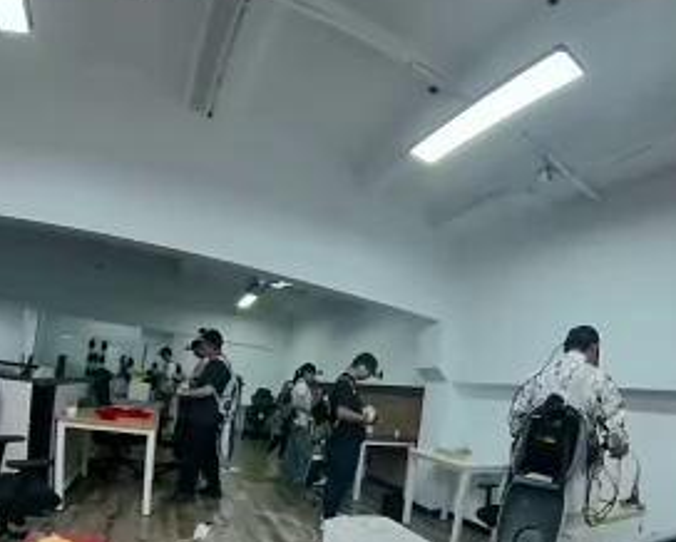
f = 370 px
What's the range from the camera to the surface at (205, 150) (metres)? Approximately 3.278 metres
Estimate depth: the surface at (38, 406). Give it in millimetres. Approximately 2213 millimetres
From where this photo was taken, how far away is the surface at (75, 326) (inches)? Approximately 195.5 inches
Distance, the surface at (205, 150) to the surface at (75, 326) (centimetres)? Approximately 357.7 centimetres
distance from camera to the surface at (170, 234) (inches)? Approximately 118.3 inches
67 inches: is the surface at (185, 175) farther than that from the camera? Yes
